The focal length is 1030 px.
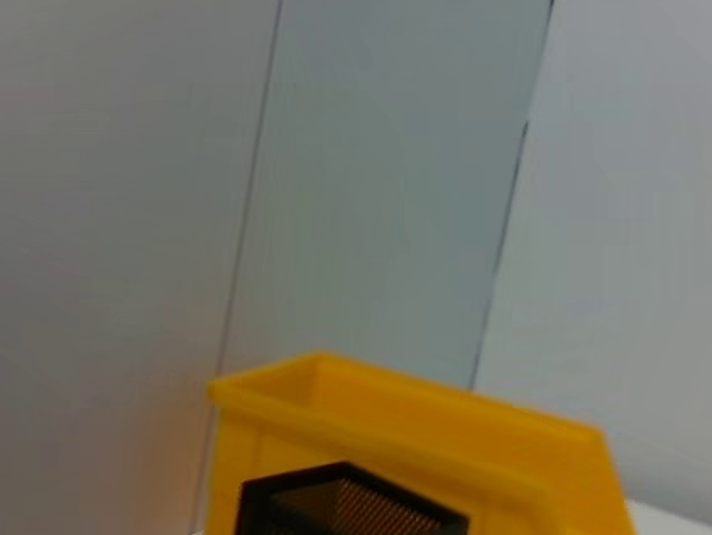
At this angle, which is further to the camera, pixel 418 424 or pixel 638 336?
pixel 638 336

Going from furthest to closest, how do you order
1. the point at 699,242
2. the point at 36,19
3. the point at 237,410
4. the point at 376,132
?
the point at 699,242 > the point at 376,132 > the point at 237,410 > the point at 36,19

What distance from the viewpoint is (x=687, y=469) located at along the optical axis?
3.064ft

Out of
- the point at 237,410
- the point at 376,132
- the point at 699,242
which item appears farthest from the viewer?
the point at 699,242

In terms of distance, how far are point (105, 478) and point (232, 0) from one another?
0.897 feet

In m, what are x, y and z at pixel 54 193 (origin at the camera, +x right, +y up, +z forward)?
(-0.143, 0.035, 0.484)

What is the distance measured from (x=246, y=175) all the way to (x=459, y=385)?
0.432 meters

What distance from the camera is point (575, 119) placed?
955 millimetres

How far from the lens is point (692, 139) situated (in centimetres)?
91.8

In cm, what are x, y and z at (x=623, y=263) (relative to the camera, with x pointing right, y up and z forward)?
(23.8, 0.4, 94.7)

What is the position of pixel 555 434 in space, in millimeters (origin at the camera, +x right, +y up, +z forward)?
(115, -96, 606)

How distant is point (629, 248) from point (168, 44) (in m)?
0.544

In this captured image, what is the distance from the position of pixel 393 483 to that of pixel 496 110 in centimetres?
50.4

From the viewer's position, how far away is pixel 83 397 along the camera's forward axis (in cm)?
53.3

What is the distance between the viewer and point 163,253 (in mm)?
562

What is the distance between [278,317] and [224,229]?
0.096 meters

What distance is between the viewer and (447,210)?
34.17 inches

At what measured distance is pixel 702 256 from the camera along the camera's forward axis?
92.0 cm

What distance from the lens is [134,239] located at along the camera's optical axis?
0.539 m

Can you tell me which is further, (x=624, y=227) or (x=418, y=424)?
(x=624, y=227)

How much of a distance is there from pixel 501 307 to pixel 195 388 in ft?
1.453

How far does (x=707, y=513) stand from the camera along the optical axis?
3.040ft

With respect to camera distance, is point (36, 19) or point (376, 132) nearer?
point (36, 19)
